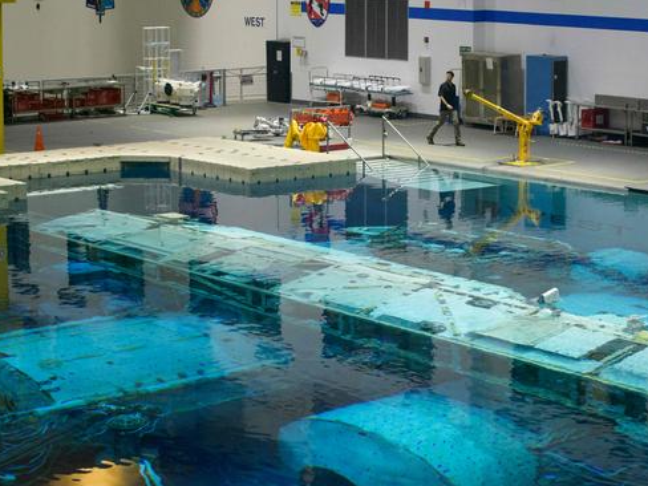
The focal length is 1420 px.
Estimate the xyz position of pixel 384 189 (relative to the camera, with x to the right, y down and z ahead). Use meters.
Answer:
(1.05, -0.93, 24.70)

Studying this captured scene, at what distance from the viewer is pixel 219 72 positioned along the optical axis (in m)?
35.8

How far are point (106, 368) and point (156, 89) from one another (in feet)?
70.7

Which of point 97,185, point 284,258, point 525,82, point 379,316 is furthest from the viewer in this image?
point 525,82

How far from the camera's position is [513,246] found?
2007cm

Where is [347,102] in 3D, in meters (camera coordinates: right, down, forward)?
(0.57, -3.46, 35.16)

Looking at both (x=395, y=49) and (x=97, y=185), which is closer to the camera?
(x=97, y=185)

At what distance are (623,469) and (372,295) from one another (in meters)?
5.81

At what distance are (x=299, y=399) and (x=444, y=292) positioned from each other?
4.19 m

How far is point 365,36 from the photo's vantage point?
3426 cm

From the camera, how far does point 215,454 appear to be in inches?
473

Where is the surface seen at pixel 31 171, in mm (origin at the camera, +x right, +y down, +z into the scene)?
(-5256, -1275, 25665)

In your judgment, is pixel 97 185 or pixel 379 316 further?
pixel 97 185

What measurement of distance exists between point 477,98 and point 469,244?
7.71m

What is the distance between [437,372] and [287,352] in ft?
5.43

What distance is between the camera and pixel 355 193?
24.4 metres

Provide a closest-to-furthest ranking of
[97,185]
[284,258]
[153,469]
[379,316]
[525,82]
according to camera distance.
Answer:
[153,469], [379,316], [284,258], [97,185], [525,82]

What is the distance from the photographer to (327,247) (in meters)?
19.8

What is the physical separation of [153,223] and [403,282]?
17.8 ft

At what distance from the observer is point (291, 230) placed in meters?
21.1

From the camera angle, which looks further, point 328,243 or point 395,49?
point 395,49

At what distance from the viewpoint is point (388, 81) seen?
111 feet

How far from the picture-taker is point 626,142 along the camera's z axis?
28881mm
